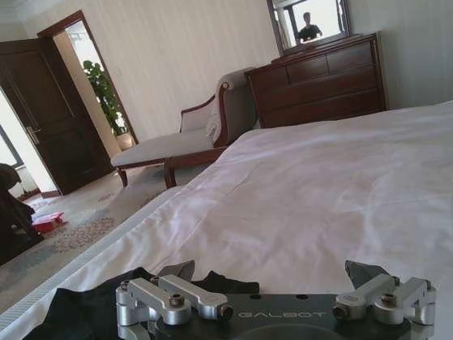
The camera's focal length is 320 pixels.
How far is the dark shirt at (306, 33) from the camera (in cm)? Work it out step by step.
Actual size: about 19.9 cm
Edge pixels: (299, 36), (319, 29)
Size in pixels = sqrt((319 - 299)^2 + (36 - 29)^2) = 21 px
Depth = focal length * actual size / size in pixels = 320 * 19.9 / 21 = 303.2 cm
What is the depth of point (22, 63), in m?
4.099
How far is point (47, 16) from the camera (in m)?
4.130
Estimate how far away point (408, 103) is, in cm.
294.7
